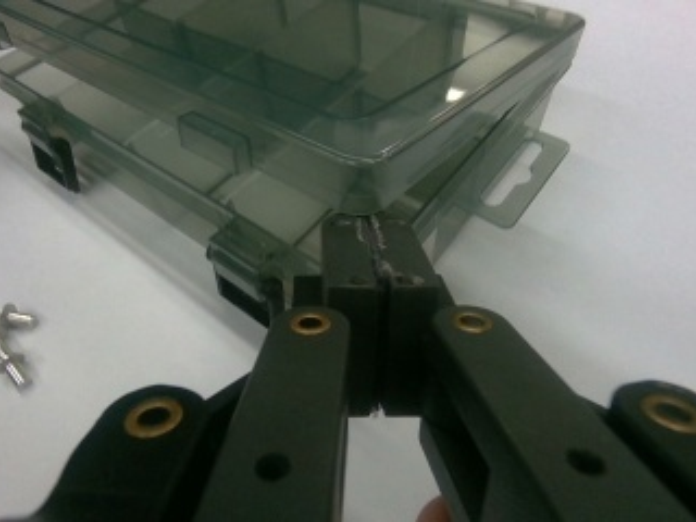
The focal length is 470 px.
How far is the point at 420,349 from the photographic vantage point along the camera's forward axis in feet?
0.263

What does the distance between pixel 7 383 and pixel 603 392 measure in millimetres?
185

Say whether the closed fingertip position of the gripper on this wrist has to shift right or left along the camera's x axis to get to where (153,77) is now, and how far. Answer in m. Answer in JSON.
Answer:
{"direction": "left", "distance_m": 0.049}

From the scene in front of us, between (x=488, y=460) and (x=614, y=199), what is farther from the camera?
(x=614, y=199)

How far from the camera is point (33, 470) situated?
0.436ft

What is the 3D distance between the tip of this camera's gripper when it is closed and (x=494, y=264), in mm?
72

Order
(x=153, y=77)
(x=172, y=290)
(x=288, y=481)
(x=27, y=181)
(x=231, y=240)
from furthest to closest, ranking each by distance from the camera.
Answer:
1. (x=27, y=181)
2. (x=172, y=290)
3. (x=231, y=240)
4. (x=153, y=77)
5. (x=288, y=481)

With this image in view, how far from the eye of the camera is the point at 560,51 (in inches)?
6.41

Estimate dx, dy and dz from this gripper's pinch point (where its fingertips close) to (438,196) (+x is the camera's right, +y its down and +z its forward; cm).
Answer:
(1.9, -2.3, 1.1)

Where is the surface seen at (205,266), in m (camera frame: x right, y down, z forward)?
(-0.053, 0.002, 0.173)

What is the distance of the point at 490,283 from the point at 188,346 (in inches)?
4.05

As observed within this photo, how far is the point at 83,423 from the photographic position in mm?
141

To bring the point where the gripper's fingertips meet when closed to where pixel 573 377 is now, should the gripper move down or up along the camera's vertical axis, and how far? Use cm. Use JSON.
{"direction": "down", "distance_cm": 2.8}

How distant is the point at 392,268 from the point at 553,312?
9.2 cm

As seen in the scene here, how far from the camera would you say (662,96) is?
8.40 inches

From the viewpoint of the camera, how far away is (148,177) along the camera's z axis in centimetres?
15.6

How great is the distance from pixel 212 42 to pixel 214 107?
12.4 cm

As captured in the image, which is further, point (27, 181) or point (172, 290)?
point (27, 181)

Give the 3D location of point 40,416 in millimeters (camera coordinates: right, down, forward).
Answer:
(-96, 49, 143)

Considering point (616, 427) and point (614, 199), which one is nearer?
point (616, 427)

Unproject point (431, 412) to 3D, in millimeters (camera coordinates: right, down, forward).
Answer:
(14, 25, 79)

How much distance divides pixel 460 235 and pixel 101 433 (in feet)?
0.467

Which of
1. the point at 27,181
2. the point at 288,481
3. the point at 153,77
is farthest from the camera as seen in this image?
the point at 27,181

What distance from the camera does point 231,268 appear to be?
0.140 m

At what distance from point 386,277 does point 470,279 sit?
8.9 cm

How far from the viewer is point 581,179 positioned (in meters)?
0.188

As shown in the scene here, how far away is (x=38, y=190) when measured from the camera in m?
0.205
